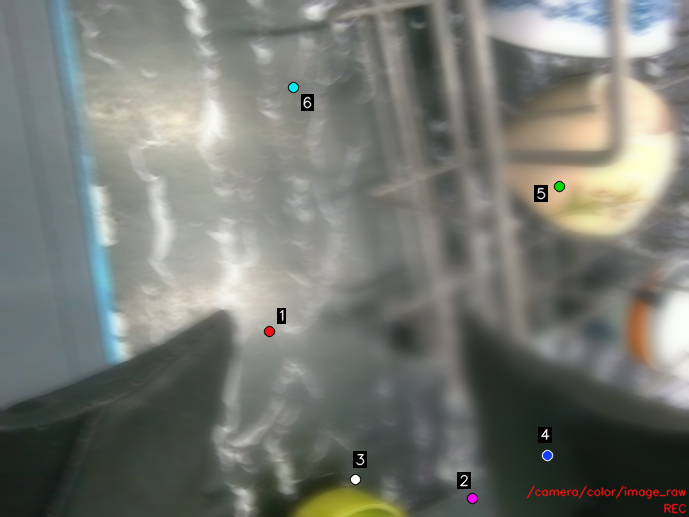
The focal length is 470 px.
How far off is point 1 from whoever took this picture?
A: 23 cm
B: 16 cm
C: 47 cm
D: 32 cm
D
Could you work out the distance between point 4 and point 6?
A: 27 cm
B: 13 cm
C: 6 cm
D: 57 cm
A
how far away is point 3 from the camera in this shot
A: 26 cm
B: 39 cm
B
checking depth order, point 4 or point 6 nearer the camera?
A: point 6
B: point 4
B
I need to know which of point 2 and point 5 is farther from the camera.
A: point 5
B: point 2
B
